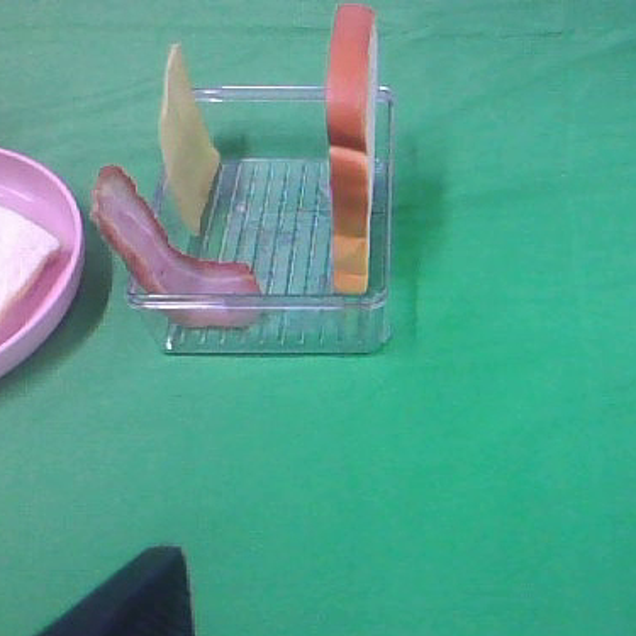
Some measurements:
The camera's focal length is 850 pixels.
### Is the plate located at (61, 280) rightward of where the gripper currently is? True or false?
False

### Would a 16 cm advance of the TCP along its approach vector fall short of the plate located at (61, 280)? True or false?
True

